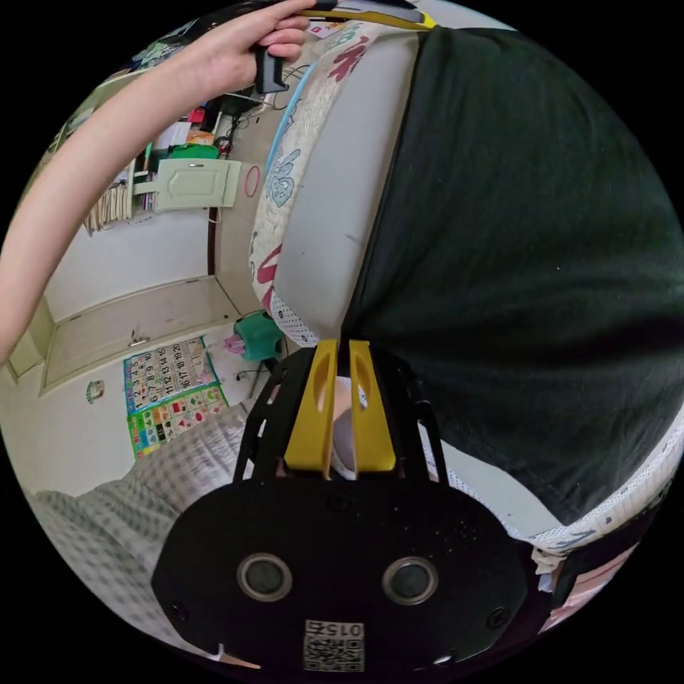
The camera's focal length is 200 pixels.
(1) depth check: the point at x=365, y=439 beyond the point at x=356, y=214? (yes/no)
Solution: No
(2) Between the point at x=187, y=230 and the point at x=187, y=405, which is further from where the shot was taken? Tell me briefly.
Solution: The point at x=187, y=230 is the farther one.
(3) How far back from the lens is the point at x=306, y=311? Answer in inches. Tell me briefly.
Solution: Somewhere near 7.5 inches.
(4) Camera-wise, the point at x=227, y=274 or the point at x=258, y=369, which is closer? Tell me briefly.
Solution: Closer: the point at x=258, y=369
